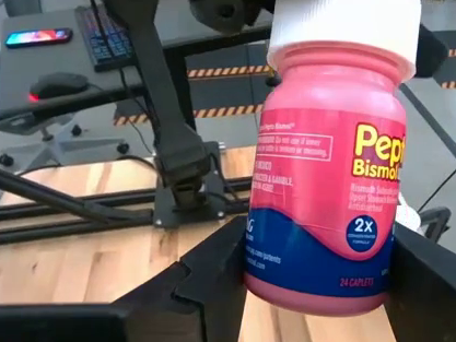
1. Is the white cap @ (x=360, y=9) within 100 millimeters of the gripper's fingertips, taking the shortest straight path? Answer yes or no.
Yes
2. Work out the camera-relative left/right, up/down and forward/back move that takes the pink bottle @ (x=345, y=33) to the spot where the white cap @ (x=360, y=9) is.
4 millimeters right, 6 millimeters up and 0 millimeters forward
